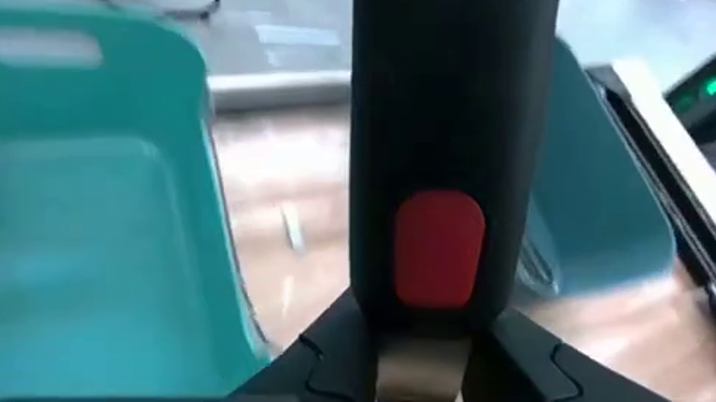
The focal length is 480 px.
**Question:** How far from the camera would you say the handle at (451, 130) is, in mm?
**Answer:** About 61 mm.

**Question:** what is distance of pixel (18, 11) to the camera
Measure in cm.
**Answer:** I'd estimate 28.7 cm.

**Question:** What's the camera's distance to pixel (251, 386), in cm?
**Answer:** Maybe 6.0 cm.

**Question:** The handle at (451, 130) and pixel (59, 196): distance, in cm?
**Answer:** Around 37.3 cm, point to point.

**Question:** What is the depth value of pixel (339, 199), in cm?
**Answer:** Depth: 44.4 cm.

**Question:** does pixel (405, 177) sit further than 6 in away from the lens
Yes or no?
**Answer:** No

